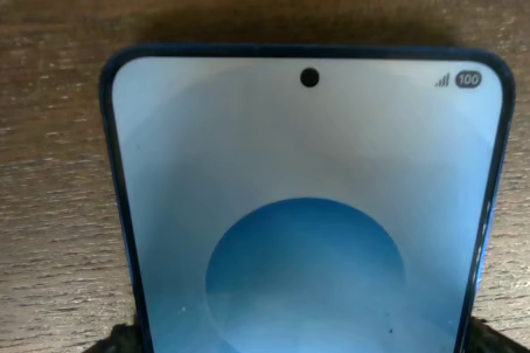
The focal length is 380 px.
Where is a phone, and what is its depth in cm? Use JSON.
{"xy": [306, 156], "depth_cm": 7.2}
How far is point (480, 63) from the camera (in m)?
0.068
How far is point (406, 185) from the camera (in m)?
0.075
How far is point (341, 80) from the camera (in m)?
0.068
